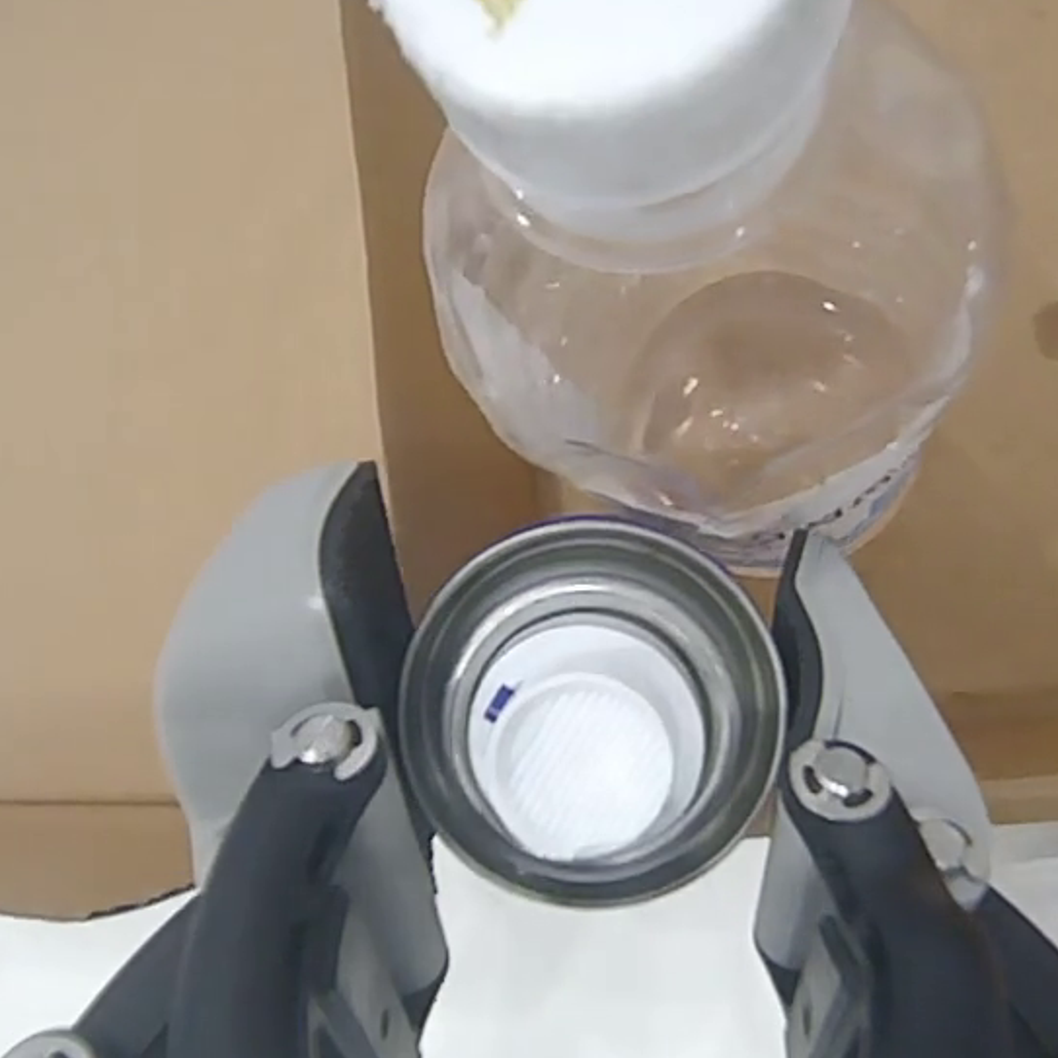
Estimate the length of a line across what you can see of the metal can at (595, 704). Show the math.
Actual span ≈ 4.4 cm
Endpoints: (532, 893), (653, 531)
Span in the image = √((653 − 532)² + (893 − 531)²) = 382 px
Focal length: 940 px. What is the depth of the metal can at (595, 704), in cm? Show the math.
Depth = focal length × actual span ÷ span in the image = 940 × 4.4 ÷ 382 = 10.8 cm
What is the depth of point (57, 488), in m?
0.24
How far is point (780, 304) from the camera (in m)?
0.09
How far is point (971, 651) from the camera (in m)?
0.21
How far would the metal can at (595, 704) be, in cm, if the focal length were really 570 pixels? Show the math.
Depth = focal length × actual span ÷ span in the image = 570 × 4.4 ÷ 382 = 6.6 cm
